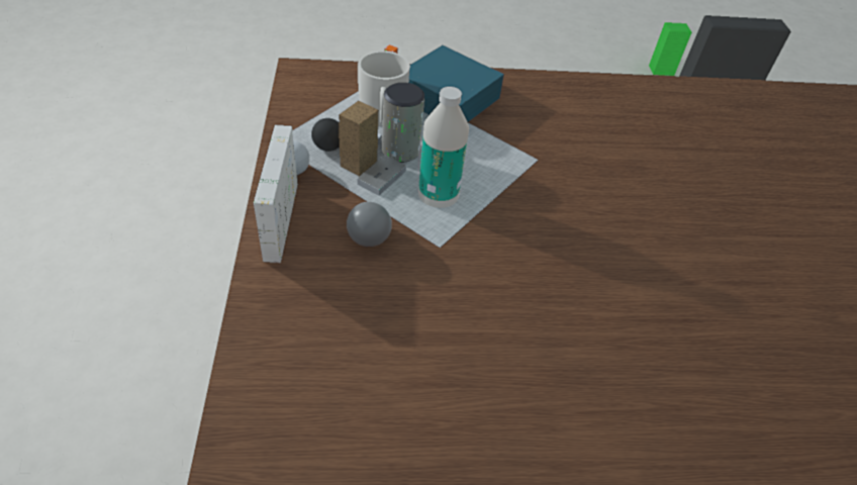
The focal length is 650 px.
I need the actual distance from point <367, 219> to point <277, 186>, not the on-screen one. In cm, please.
13 cm.
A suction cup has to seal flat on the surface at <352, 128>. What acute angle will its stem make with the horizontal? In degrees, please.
0 degrees.
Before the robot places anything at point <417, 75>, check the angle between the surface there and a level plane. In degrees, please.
1 degree.
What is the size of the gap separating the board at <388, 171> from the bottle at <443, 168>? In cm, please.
4 cm.
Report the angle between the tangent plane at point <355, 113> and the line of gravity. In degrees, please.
90 degrees.
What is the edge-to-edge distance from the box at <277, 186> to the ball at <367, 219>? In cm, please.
9 cm.
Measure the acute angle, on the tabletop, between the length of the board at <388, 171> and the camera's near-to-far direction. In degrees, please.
29 degrees.
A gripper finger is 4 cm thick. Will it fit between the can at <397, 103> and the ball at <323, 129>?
Yep.
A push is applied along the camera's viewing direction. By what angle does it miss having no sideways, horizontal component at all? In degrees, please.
43 degrees.
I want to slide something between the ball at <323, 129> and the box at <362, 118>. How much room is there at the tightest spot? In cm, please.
2 cm.
